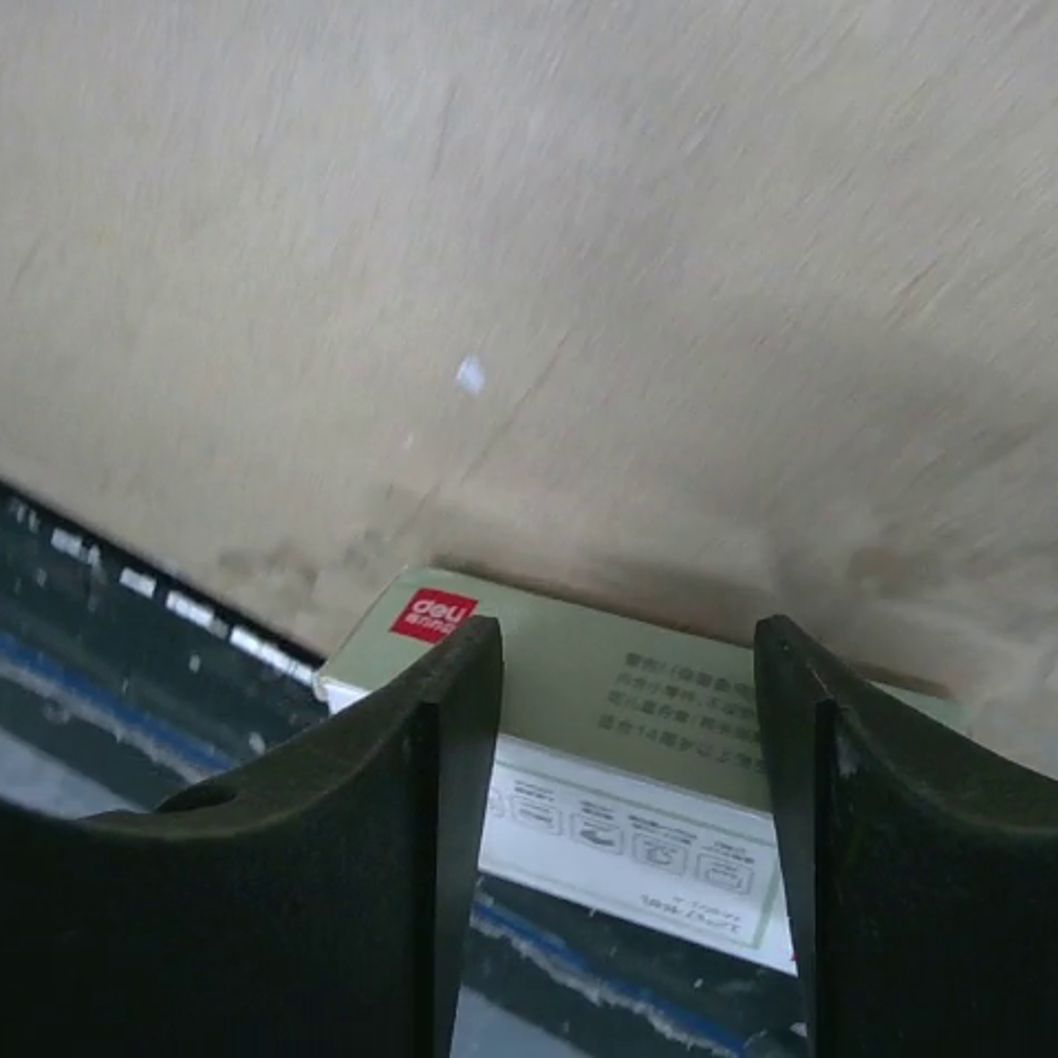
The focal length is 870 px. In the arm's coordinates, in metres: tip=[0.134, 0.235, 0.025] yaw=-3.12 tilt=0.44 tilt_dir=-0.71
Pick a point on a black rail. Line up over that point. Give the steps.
Black rail: at (113, 640)
Where the gripper would land: (658, 575)
Gap right in the image ≈ -0.154 m
Gap up in the image ≈ -0.057 m
Image right, in the arm's axes = (cos(yaw), sin(yaw)) = (cos(-3.12), sin(-3.12)) = (-1.000, -0.022)
Image up, in the arm's axes = (-sin(yaw), cos(yaw)) = (0.022, -1.000)
Move = gap right × image right + gap up × image up = -0.154 × (-1.000, -0.022) + (-0.057) × (0.022, -1.000) = (0.153, 0.060) m
New position = tip + move = (0.134, 0.235) + (0.153, 0.060) = (0.287, 0.295) m
Distance to move = √(0.153² + 0.060²) = 0.164 m
Lined up to begin with (within 0.02 m)? 0.164 ≥ 0.02, so no
